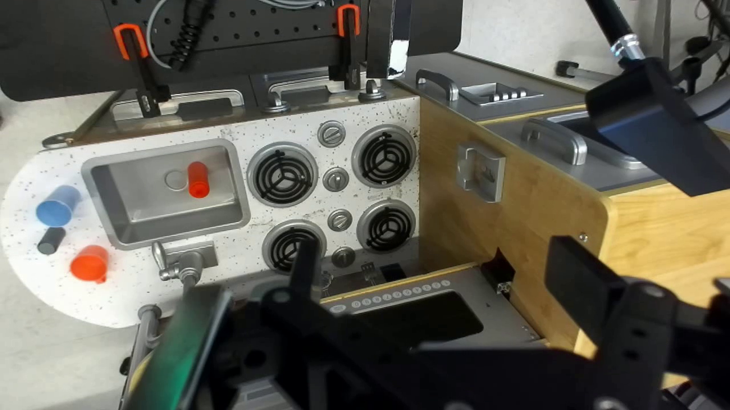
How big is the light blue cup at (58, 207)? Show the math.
Actual size ≈ 7.8 cm
Edge pixels: (43, 222), (77, 191)
Apparent size = √((77 - 43)² + (222 - 191)²) = 46 px
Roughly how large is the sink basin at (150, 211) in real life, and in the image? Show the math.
Actual size ≈ 25.5 cm
Edge pixels: (95, 207), (242, 177)
Apparent size = √((242 - 95)² + (207 - 177)²) = 150 px
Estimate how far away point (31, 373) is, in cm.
150.0
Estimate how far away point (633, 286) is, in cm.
11.1
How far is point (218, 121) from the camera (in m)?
0.73
